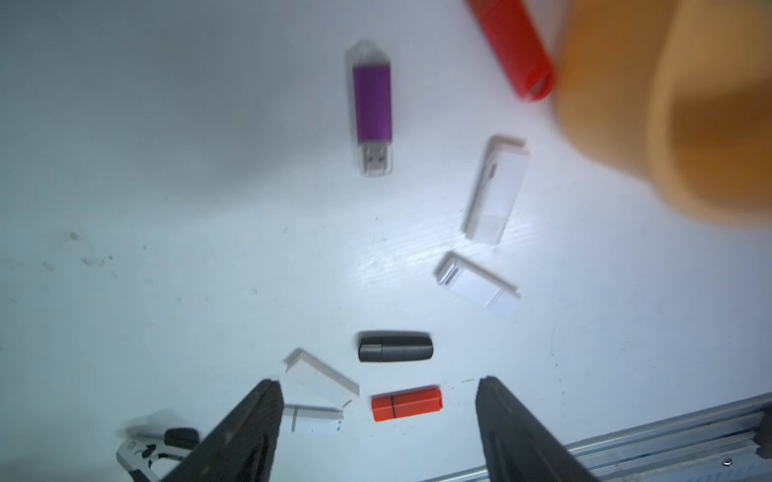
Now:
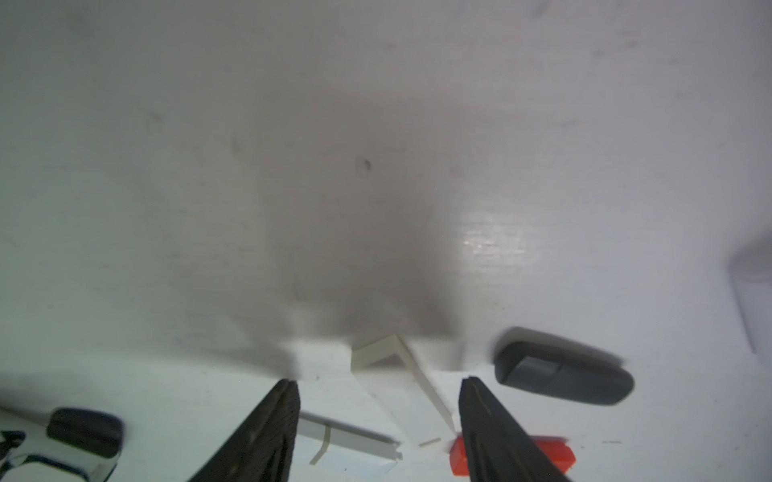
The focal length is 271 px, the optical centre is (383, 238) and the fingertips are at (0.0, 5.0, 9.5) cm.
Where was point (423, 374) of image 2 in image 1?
[327, 366]
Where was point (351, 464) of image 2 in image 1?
[314, 427]
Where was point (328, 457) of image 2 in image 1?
[299, 424]
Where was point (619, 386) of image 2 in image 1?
[426, 347]
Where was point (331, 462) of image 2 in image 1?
[302, 427]
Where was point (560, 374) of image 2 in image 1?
[384, 349]
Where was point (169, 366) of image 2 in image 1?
[209, 394]
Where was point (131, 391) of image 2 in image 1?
[196, 412]
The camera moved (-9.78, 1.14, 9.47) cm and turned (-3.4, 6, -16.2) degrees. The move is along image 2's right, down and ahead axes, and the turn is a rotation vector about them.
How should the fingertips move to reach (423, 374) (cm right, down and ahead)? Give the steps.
Same point in image 1: (327, 366)
Lens distortion: small
Corrected for the turn = (327, 366) rotated by (3.4, -6, 16.2) degrees = (267, 326)
Shift in x = 267 - 423 = -156 px
Pixels from centre = 267 - 383 = -116 px
Depth = (focal length · move right - pixels from centre · move ahead) / shift = (271 · (-9.78) - (-116) · 9.47) / (-156) = (-2650.38 - (-1098.52)) / (-156) = -1551.86 / (-156) = 9.9 cm
Right of the camera ≈ 1.5 cm
Down from the camera ≈ 4.7 cm
Offset = (right, down, depth) - fingertips = (1.5, 4.7, 9.9) - (0.0, 5.0, 9.5) = (1.5, -0.3, 0.4) cm
Between the fingers? maybe
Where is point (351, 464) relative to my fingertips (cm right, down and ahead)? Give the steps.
Same point in image 1: (314, 427)
Lens distortion: small
Corrected for the turn = (314, 427) rotated by (3.4, -6, 16.2) degrees = (238, 381)
Shift in x = 238 - 351 = -113 px
Pixels from centre = 238 - 383 = -145 px
Depth = (focal length · move right - pixels from centre · move ahead) / shift = (271 · (-9.78) - (-145) · 9.47) / (-113) = (-2650.38 - (-1373.15)) / (-113) = -1277.23 / (-113) = 11.3 cm
Right of the camera ≈ -1.3 cm
Down from the camera ≈ 8.9 cm
Offset = (right, down, depth) - fingertips = (-1.3, 8.9, 11.3) - (0.0, 5.0, 9.5) = (-1.3, 3.9, 1.8) cm
Between the fingers? no
